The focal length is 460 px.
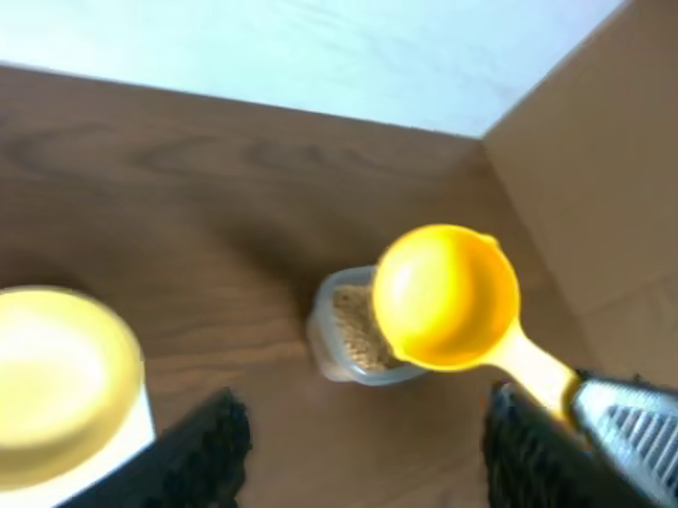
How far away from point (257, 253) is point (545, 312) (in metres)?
0.53

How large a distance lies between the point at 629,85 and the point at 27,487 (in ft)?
2.85

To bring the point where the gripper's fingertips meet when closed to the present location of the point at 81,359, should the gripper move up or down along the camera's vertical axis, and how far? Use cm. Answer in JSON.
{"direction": "down", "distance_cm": 4.0}

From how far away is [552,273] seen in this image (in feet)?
2.75

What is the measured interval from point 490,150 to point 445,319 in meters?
0.79

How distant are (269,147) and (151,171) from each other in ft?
0.53

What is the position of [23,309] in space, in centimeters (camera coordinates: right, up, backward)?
(-19.7, -3.5, -29.9)

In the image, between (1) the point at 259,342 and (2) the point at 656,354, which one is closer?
(1) the point at 259,342

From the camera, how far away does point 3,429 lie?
0.970ft

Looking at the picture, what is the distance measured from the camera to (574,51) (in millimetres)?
766

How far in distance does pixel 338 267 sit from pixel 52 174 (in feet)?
1.00

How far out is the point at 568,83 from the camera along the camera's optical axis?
78.0cm

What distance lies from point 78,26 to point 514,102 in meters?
0.72

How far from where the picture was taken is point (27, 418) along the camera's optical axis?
0.999ft

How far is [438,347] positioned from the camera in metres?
0.21

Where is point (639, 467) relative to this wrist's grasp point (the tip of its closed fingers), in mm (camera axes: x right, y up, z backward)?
(119, -55, -85)

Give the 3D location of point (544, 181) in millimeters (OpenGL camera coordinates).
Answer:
(385, 136, -833)

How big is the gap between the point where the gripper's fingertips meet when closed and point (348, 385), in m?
0.41

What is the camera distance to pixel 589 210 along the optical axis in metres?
0.77

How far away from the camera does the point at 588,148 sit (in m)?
0.76

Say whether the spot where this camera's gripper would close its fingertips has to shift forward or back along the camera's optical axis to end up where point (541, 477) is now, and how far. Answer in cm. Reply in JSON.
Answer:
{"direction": "back", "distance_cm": 2.8}

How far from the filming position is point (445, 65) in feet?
2.30

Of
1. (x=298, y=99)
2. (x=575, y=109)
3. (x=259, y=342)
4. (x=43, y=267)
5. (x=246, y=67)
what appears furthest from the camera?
(x=575, y=109)

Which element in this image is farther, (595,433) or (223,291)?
(223,291)

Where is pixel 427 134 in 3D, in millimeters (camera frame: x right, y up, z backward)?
(165, 222, -845)

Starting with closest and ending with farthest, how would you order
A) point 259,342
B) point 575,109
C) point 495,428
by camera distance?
point 495,428, point 259,342, point 575,109
